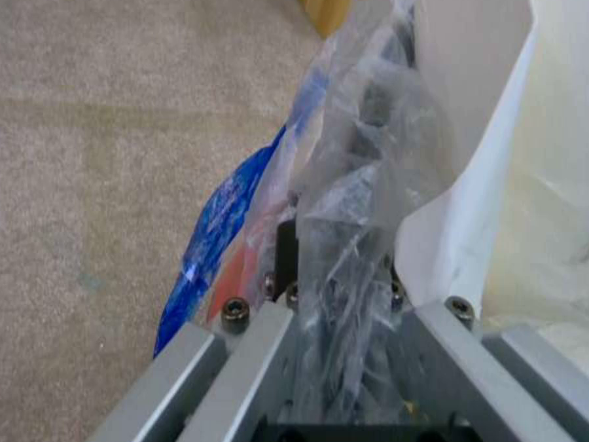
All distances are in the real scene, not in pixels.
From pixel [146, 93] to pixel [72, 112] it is 4.5 in.
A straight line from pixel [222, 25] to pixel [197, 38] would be 3.7 in long.
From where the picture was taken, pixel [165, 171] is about 18.5 in away.
